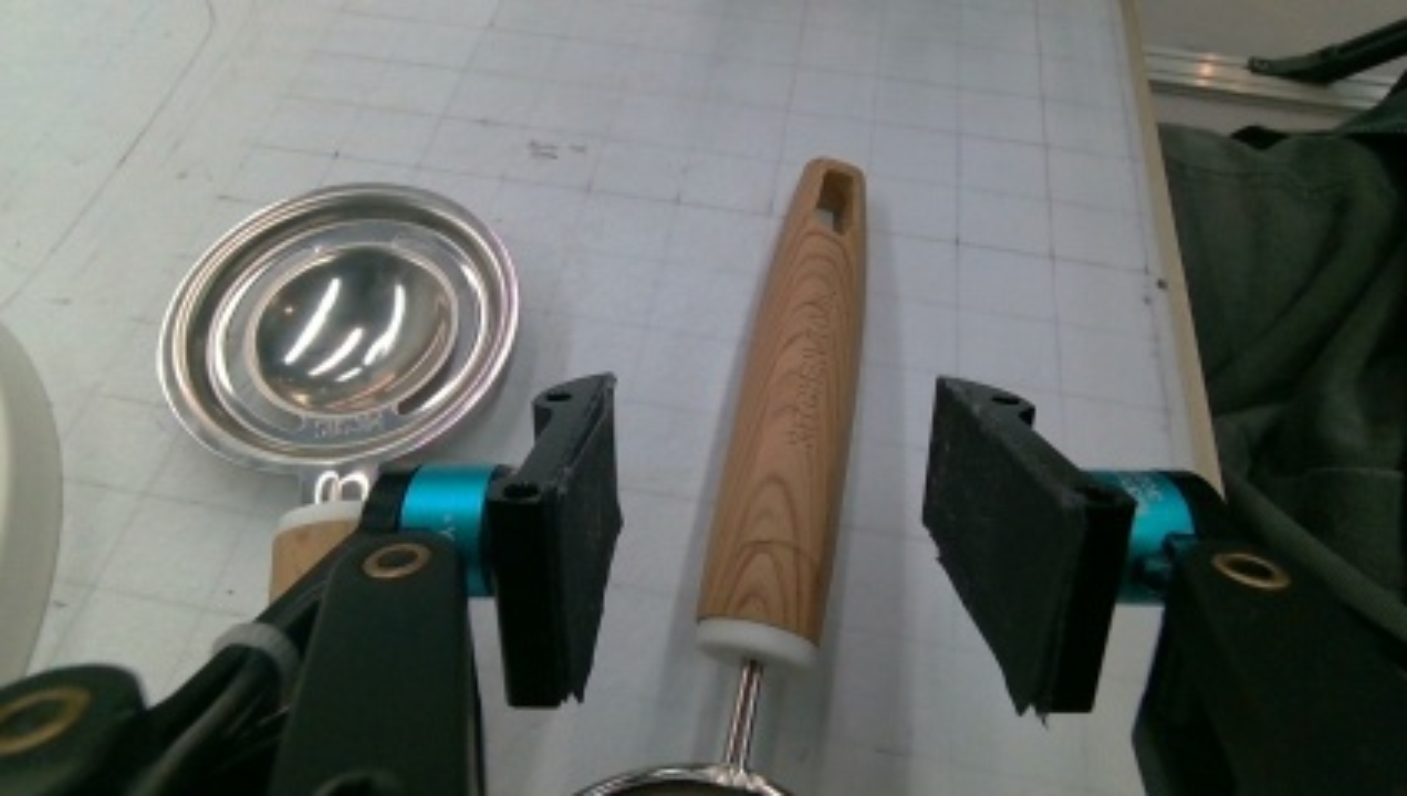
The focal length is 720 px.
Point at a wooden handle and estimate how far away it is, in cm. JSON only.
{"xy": [791, 409], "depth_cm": 13.2}
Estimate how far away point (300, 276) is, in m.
0.157
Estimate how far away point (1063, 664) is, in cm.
7.1
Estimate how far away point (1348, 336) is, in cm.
25.9
